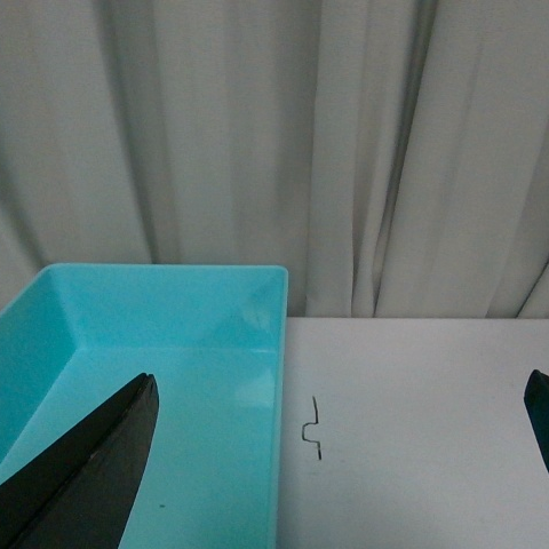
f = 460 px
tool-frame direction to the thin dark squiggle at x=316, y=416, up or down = down
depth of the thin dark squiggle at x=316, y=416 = 42.8 centimeters
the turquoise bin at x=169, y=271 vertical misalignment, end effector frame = 14.8 centimeters down
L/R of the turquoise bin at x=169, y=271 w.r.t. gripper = left
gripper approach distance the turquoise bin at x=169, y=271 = 31.8 centimeters
